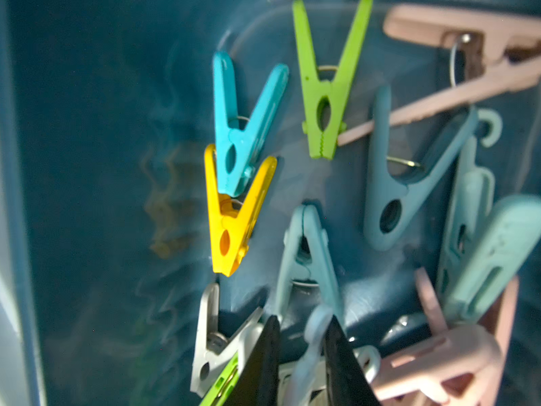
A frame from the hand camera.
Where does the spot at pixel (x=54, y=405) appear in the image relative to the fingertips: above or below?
below
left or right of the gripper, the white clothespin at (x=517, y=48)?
right
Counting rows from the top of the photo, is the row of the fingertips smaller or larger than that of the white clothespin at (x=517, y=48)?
larger
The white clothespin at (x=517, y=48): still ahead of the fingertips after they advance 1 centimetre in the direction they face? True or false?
true
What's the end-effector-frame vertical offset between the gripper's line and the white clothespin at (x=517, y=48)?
up 9.5 centimetres
